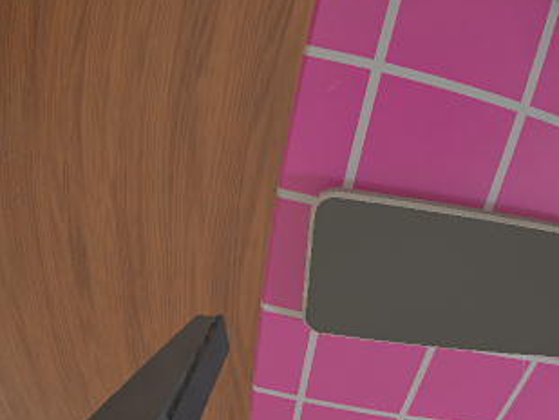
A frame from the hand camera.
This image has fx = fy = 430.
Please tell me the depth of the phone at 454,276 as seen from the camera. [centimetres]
17.3 centimetres.

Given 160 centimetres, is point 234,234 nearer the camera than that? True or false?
True.

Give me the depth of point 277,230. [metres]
0.191 metres.

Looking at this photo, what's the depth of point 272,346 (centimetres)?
21.8 centimetres.

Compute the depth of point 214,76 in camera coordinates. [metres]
0.798 metres.

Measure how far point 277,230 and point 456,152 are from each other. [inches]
3.3 inches.

